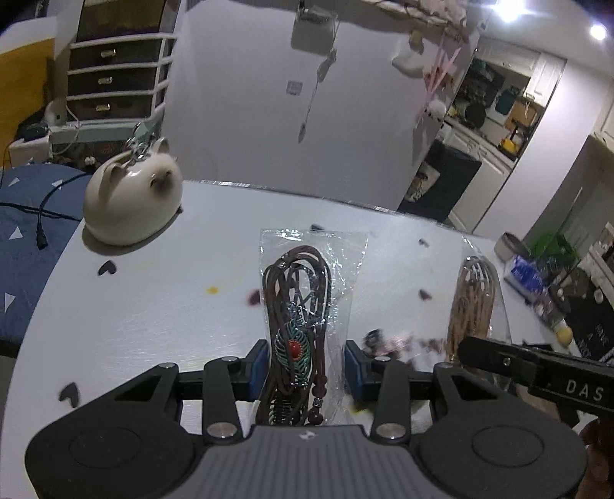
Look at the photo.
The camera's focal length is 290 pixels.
distance camera to the white table at (134, 326): 0.286 metres
estimated depth of the white cat-shaped ceramic holder at (132, 195): 0.313 metres
Euclidean the white cat-shaped ceramic holder at (132, 195)–point (242, 119): 0.804 metres
point (220, 91) camera distance: 0.842 metres
dist point (191, 369) to the white table at (134, 326): 0.088 metres
direct distance point (331, 116)–point (321, 154): 0.172 metres
point (242, 119) z-depth: 0.945 metres
dist point (498, 138) to point (220, 91): 2.632 metres
